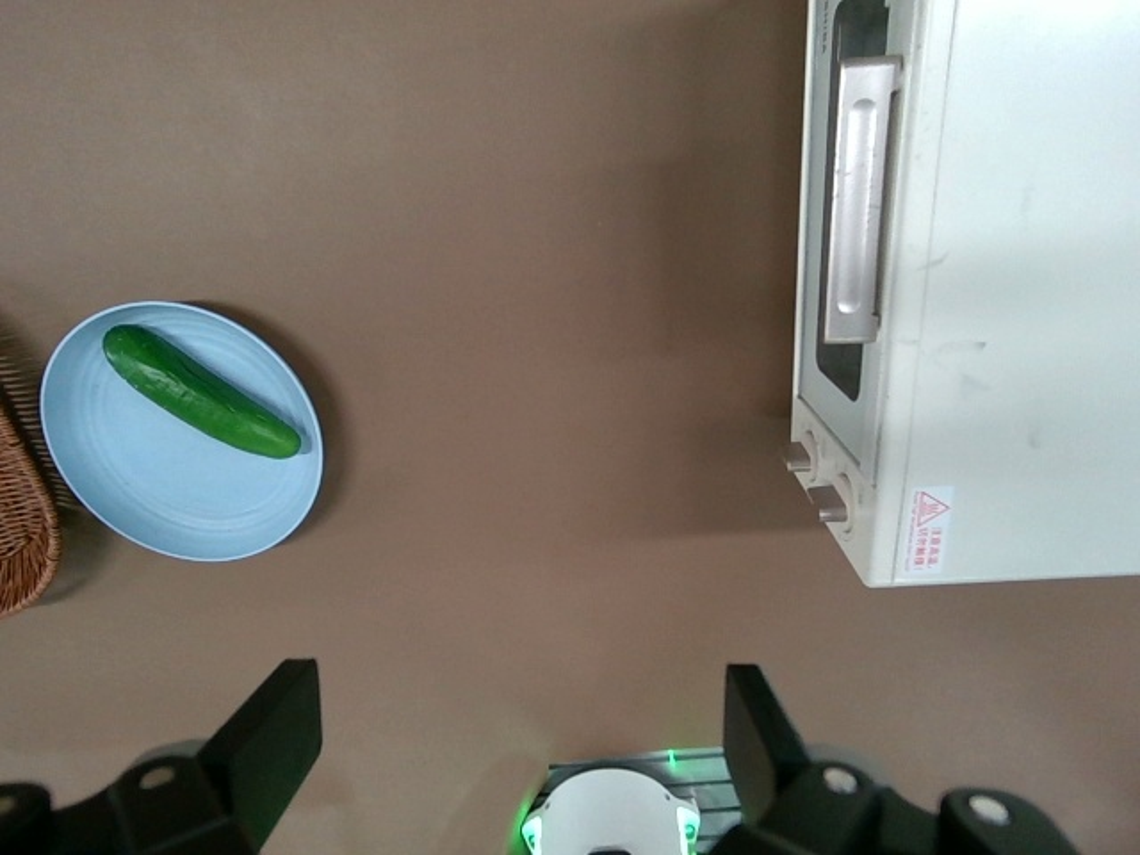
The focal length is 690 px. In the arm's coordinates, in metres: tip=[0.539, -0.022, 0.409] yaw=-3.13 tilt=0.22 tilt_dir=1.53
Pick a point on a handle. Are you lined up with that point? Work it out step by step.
Handle: pixel (868, 81)
Going straight down, the gripper lands at: (571, 319)
Offset right in the image ≈ 0.143 m
Offset up in the image ≈ 0.143 m
Image right, in the arm's axes = (cos(yaw), sin(yaw)) = (cos(-3.13), sin(-3.13)) = (-1.000, -0.012)
Image up, in the arm's axes = (-sin(yaw), cos(yaw)) = (0.012, -1.000)
Move = offset right * image right + offset up * image up = 0.143 * (-1.000, -0.012) + 0.143 * (0.012, -1.000) = (-0.141, -0.145) m
New position = tip + move = (0.539, -0.022) + (-0.141, -0.145) = (0.398, -0.167) m
Distance to move = sqrt((-0.141)^2 + (-0.145)^2) = 0.202 m
Lined up (within 0.02 m)? 0.202 >= 0.02, so no
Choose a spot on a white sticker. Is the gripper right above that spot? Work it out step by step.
White sticker: pixel (932, 503)
Going straight down, the gripper lands at: (571, 319)
Offset right in the image ≈ 0.197 m
Offset up in the image ≈ -0.065 m
Image right, in the arm's axes = (cos(yaw), sin(yaw)) = (cos(-3.13), sin(-3.13)) = (-1.000, -0.012)
Image up, in the arm's axes = (-sin(yaw), cos(yaw)) = (0.012, -1.000)
Move = offset right * image right + offset up * image up = 0.197 * (-1.000, -0.012) + (-0.065) * (0.012, -1.000) = (-0.198, 0.063) m
New position = tip + move = (0.539, -0.022) + (-0.198, 0.063) = (0.341, 0.041) m
Distance to move = sqrt((-0.198)^2 + 0.063^2) = 0.208 m
Lined up (within 0.02 m)? 0.208 >= 0.02, so no
